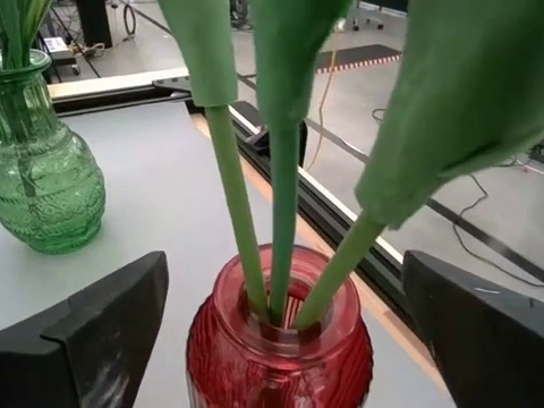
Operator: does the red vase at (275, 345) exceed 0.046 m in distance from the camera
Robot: Yep
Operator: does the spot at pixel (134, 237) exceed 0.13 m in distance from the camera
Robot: Yep
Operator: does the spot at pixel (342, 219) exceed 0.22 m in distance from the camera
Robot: Yep
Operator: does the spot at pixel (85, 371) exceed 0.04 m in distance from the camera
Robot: Yep
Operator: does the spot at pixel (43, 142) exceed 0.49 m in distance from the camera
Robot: Nope
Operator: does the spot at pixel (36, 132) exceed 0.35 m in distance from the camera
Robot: Nope
